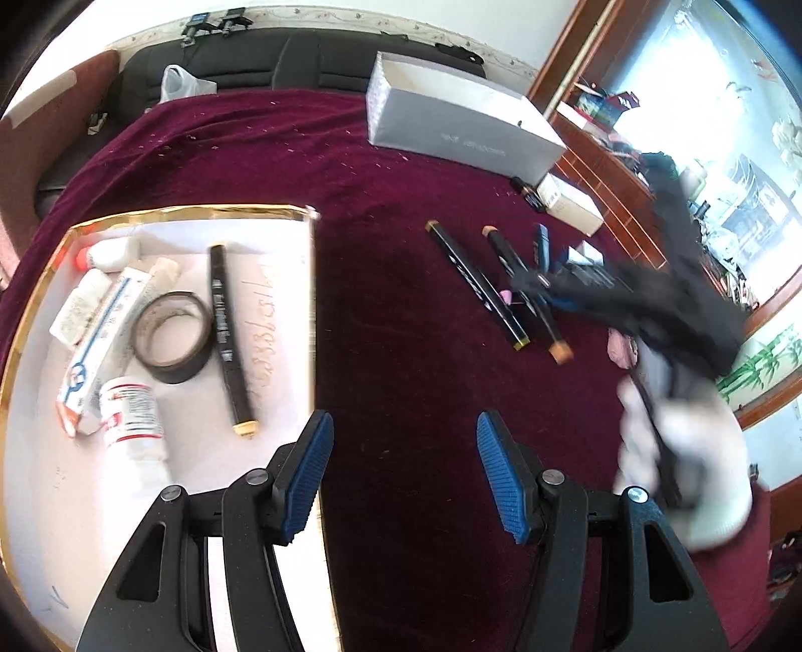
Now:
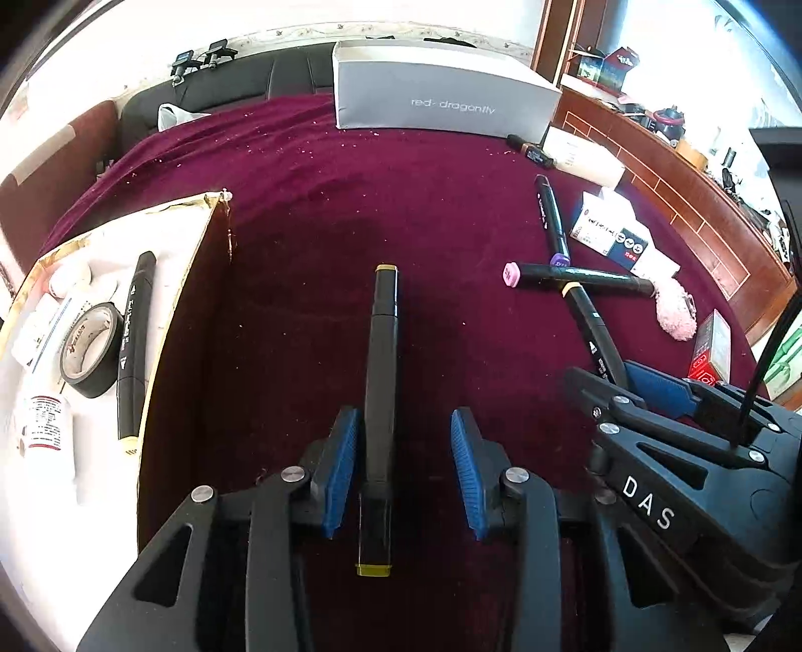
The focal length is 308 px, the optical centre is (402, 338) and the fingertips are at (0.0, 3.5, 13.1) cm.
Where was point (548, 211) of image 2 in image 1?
[541, 260]
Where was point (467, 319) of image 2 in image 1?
[491, 341]
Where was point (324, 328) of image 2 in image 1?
[392, 337]
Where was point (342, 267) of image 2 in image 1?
[395, 288]
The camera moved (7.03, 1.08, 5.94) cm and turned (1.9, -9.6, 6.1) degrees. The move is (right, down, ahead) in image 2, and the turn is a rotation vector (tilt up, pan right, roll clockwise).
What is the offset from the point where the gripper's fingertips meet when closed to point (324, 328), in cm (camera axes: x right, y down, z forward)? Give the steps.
Same point in image 1: (392, 337)
Lens distortion: small
Without the rotation = (392, 337) rotated by (-1.9, 9.6, -6.1) degrees = (444, 346)
Shift in x = 444 − 324 = 120 px
Pixels from centre = 444 − 402 = 42 px
Depth = (focal length × move right − pixels from centre × move ahead) ÷ shift = (308 × 7.03 − 42 × 5.94) ÷ 120 = (2165.24 − 249.48) ÷ 120 = 1915.76 ÷ 120 = 16.0 cm
Right of the camera = (x − centre x) × depth ÷ focal length = (324 − 402) × 16.0 ÷ 308 = -4.1 cm
Down from the camera = (y − centre y) × depth ÷ focal length = (328 − 338) × 16.0 ÷ 308 = -0.5 cm
From the fingertips = (right, down, depth) − fingertips = (-4.1, -0.5, 16.0) − (0.0, 3.5, 13.1) = (-4.1, -4.0, 2.9) cm
Between the fingers? no
